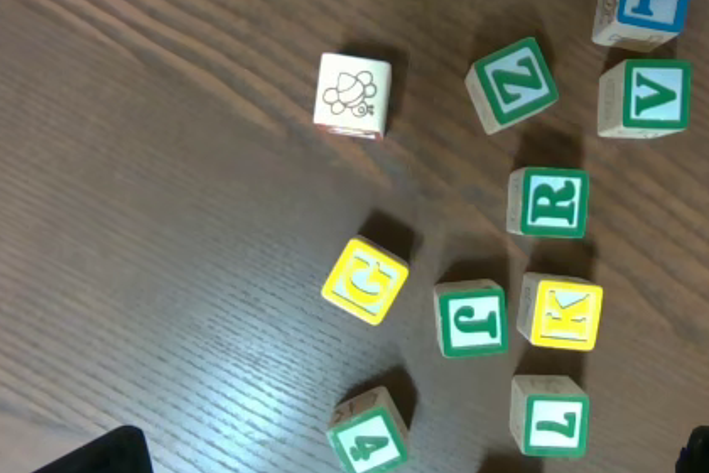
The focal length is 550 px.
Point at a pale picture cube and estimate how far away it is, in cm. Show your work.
Pixel: (357, 78)
Endpoints: (348, 133), (357, 58)
Span in the image = sqrt((357 - 348)**2 + (133 - 58)**2) = 76 px
Actual span ~ 3.2 cm
Depth = focal length * actual span / span in the image = 550 * 3.2 / 76 = 23.2 cm
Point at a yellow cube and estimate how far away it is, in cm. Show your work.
Pixel: (367, 276)
Endpoints: (348, 312), (382, 250)
Span in the image = sqrt((382 - 348)**2 + (312 - 250)**2) = 71 px
Actual span ~ 3.2 cm
Depth = focal length * actual span / span in the image = 550 * 3.2 / 71 = 24.8 cm
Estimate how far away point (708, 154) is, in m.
0.27
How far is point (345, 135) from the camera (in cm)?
26.8
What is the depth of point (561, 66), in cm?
26.7
